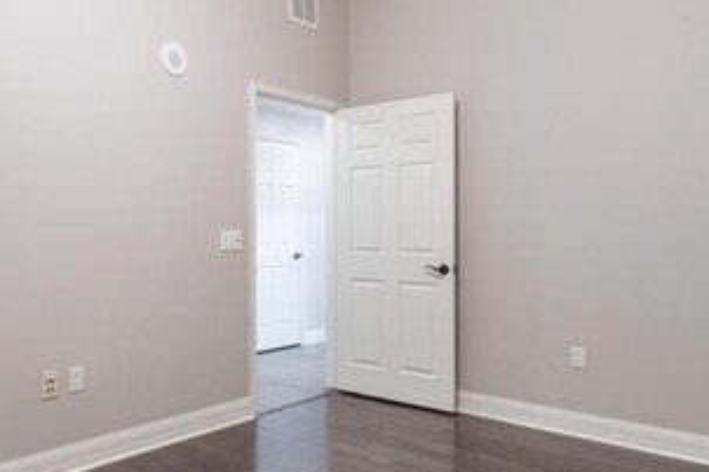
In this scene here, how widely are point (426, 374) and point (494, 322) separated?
0.54 m

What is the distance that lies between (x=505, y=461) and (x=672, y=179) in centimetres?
170

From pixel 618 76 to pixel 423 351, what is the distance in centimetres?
196

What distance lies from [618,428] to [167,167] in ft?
9.34

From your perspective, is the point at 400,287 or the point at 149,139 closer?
the point at 149,139

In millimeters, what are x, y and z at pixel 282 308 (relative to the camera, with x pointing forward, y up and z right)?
(6388, -751, -782)

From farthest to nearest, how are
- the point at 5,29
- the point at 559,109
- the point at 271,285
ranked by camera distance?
the point at 271,285, the point at 559,109, the point at 5,29

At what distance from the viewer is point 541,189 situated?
3.98 m

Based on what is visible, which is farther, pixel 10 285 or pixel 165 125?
pixel 165 125

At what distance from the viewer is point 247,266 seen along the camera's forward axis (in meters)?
3.86

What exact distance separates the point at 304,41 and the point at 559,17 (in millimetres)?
1584

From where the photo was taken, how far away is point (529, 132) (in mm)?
4017

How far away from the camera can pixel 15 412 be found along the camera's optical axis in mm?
2624

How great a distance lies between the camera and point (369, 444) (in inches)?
136

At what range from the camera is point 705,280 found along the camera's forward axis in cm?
350

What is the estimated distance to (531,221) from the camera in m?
4.01

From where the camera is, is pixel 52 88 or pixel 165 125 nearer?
pixel 52 88

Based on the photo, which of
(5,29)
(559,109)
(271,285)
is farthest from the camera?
(271,285)

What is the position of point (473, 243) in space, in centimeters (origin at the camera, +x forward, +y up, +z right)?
(420, -5, 71)

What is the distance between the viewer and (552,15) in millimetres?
3924

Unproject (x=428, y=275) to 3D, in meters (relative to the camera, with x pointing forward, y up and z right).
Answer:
(4.21, -0.26, 0.44)

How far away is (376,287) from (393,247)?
1.03 ft

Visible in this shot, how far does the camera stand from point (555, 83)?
3.93m
